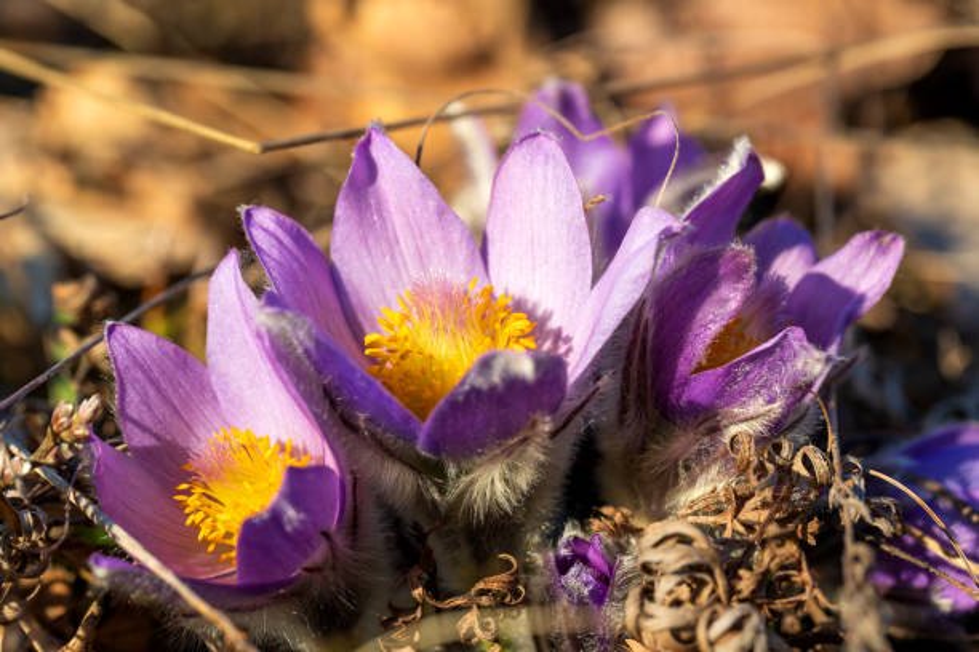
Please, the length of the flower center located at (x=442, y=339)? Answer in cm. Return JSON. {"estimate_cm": 2.2}
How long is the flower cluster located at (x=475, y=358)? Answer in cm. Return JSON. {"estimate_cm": 11.8}
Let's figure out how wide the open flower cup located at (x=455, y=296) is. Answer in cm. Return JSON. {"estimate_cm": 5.2}
